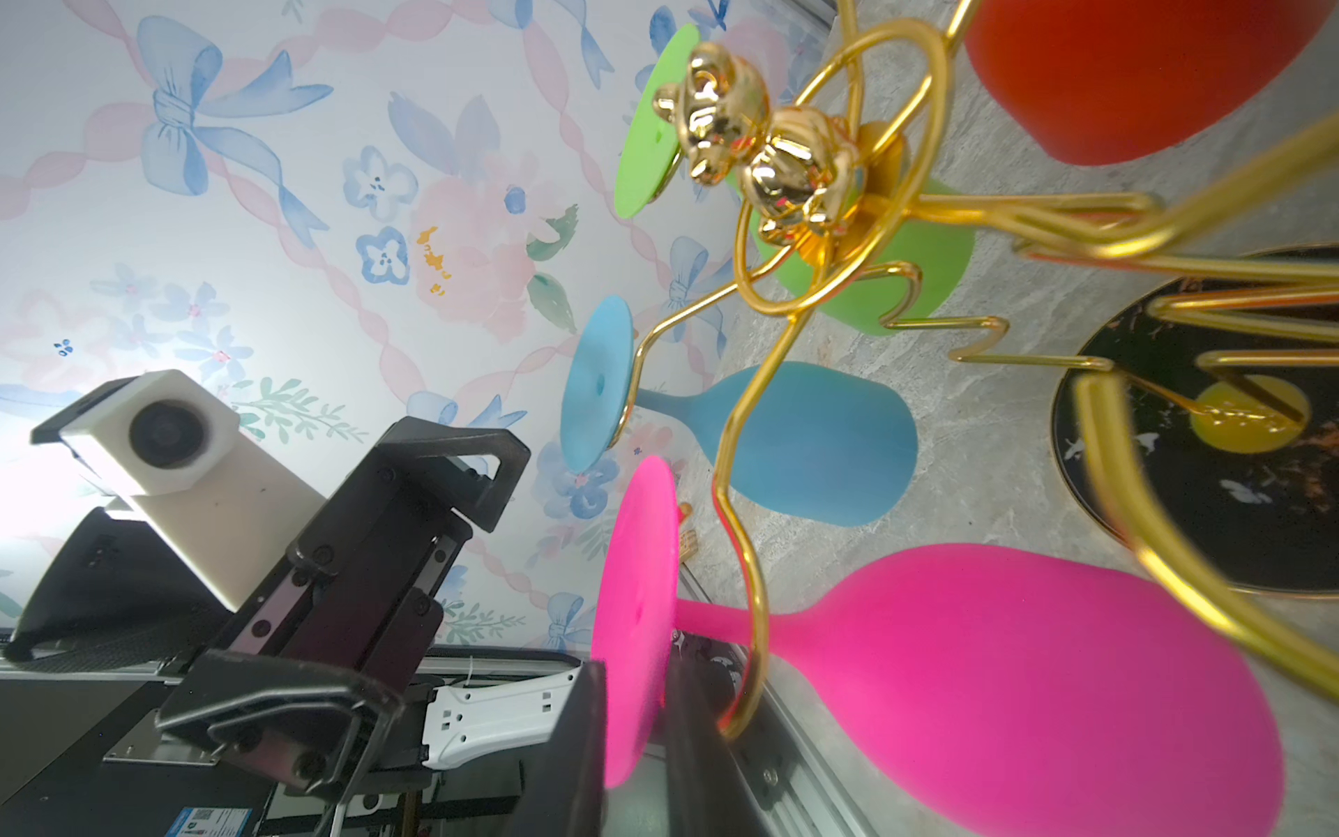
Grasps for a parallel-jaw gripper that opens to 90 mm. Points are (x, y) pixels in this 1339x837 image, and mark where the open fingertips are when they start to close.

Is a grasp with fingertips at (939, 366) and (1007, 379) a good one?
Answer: No

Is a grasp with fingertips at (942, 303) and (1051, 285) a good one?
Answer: No

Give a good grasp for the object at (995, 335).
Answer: [[982, 368], [990, 309]]

